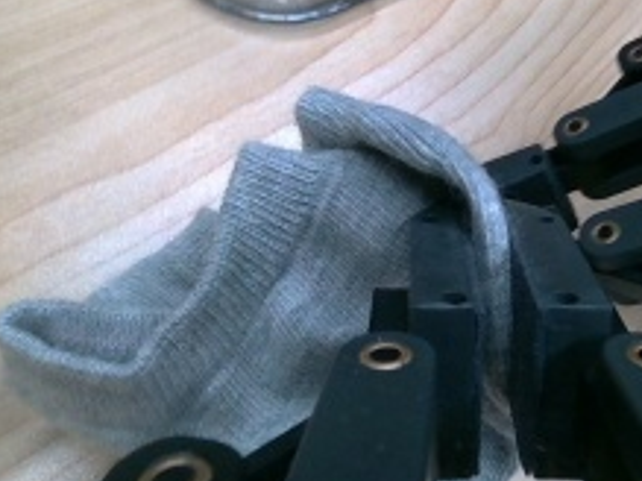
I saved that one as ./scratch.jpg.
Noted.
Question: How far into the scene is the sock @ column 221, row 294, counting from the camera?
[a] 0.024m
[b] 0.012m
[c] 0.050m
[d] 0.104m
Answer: [d]

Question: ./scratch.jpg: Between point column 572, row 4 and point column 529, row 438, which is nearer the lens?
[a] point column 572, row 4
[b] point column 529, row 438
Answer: [b]

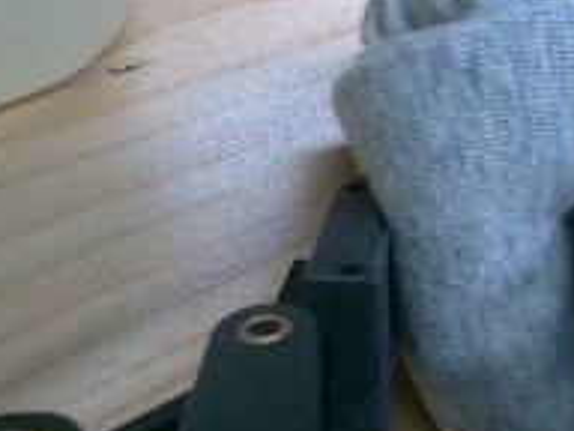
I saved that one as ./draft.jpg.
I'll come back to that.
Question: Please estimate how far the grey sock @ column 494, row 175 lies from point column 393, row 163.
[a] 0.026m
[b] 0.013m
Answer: [b]

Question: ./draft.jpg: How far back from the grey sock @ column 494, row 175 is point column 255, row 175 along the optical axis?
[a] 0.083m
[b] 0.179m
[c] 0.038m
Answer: [c]

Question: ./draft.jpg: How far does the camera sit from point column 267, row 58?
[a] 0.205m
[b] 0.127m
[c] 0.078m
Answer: [b]

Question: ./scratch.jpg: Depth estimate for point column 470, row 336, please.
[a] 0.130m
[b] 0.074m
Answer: [b]

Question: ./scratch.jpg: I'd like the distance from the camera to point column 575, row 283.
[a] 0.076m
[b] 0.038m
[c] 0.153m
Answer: [a]

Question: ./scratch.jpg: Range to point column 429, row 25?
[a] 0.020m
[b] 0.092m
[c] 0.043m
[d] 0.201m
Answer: [d]

